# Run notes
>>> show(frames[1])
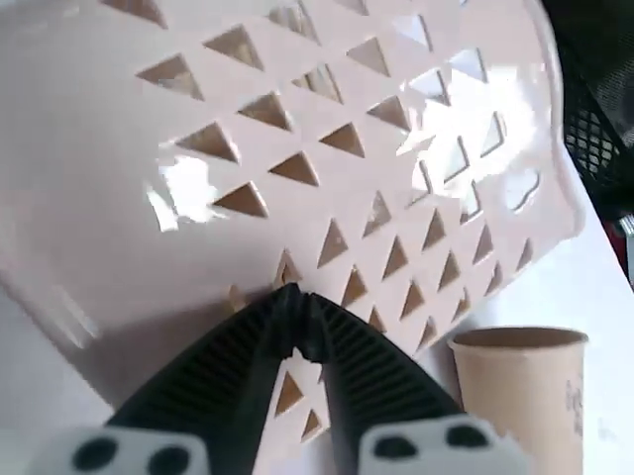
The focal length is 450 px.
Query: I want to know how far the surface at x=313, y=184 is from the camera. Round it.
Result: I'd estimate 0.14 m.
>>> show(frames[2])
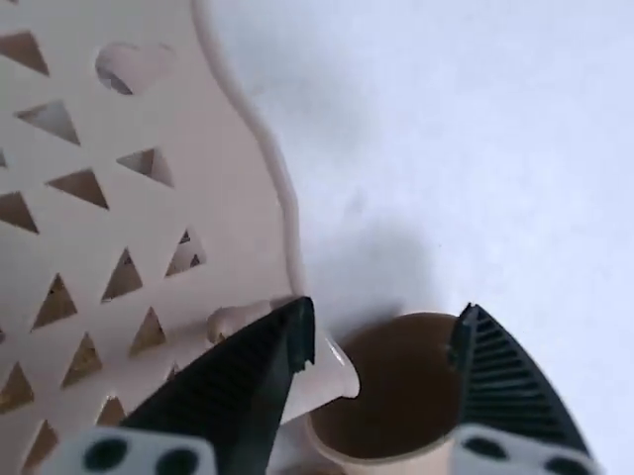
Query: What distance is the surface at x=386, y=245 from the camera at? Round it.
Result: Around 0.17 m.
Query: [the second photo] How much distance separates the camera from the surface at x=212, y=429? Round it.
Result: Close to 0.08 m.
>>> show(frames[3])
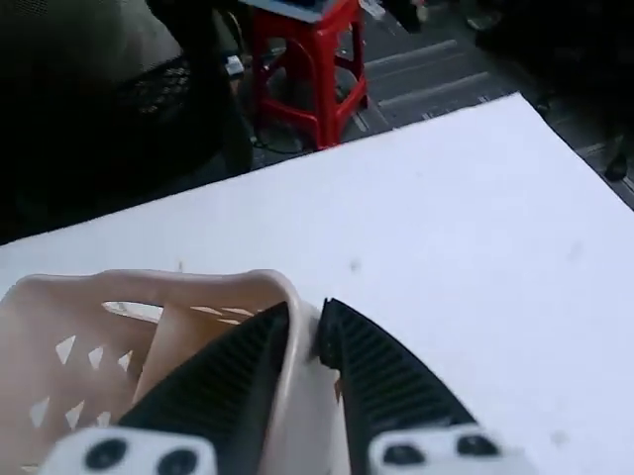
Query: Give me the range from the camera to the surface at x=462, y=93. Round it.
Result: It's about 1.57 m away.
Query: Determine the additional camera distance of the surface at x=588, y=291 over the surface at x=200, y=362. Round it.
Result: The surface at x=588, y=291 is 0.31 m farther back.
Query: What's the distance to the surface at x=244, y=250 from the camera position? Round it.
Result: It's 0.46 m away.
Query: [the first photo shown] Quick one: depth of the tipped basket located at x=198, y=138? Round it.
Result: Roughly 0.12 m from the viewpoint.
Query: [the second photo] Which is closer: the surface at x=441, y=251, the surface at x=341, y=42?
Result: That's the surface at x=341, y=42.
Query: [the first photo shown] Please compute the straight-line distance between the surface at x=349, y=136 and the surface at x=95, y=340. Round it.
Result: Somewhere around 0.10 m.
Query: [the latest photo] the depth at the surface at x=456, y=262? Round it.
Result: Maybe 0.44 m.
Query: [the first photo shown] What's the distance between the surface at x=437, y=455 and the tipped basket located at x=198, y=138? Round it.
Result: About 0.09 m, straight-line.
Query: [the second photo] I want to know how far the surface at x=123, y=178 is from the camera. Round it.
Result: About 0.15 m from the camera.
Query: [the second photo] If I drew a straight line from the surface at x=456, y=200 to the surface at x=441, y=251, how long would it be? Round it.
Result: It's about 0.02 m.
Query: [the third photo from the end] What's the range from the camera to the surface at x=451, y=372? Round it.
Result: Its depth is about 0.23 m.
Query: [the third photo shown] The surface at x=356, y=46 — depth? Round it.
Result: Close to 1.41 m.
